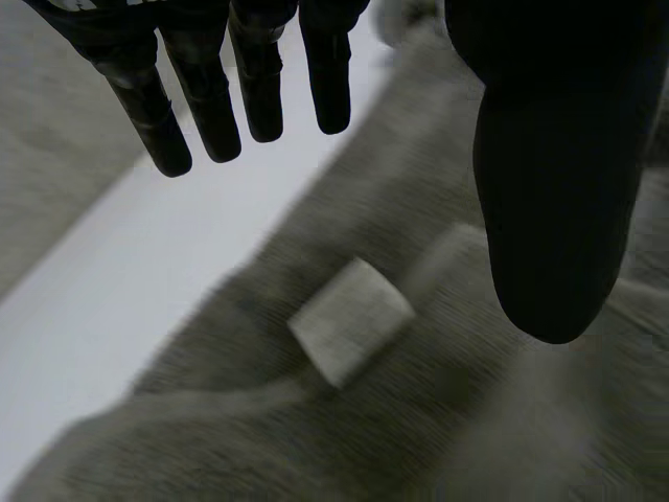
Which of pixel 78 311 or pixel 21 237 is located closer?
pixel 78 311

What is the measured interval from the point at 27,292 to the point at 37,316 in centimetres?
7.8

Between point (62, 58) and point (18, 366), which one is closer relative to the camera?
point (18, 366)

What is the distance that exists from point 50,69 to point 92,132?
0.299 ft

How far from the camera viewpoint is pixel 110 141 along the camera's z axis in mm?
623

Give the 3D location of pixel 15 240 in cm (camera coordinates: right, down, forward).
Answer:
(-43.2, -2.0, 54.8)

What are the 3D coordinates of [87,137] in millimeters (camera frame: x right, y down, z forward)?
(-366, -172, 599)

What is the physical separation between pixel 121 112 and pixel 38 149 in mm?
130

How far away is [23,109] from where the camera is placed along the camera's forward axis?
541mm

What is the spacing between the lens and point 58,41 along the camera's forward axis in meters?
0.56

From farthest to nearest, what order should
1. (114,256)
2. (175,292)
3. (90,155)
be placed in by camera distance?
(90,155), (114,256), (175,292)

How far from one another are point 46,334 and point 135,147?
333 millimetres

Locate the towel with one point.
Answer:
[501,418]

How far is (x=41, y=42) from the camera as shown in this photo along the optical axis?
54.8cm

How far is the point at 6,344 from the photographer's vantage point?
0.46m

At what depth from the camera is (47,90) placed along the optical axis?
21.99 inches

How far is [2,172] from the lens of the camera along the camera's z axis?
20.92 inches

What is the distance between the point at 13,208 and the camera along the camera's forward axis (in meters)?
0.54
